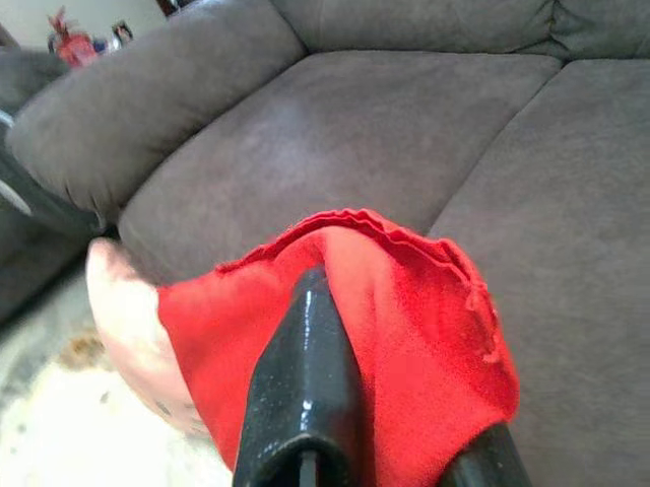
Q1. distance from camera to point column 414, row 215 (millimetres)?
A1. approximately 415 mm

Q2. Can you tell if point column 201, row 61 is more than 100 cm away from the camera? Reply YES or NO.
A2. NO

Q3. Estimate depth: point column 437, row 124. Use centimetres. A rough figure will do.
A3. approximately 49 cm

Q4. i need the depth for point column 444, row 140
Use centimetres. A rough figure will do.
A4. approximately 47 cm

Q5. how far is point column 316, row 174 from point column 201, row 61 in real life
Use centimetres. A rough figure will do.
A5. approximately 41 cm

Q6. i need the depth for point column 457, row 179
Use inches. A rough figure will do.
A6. approximately 17 in

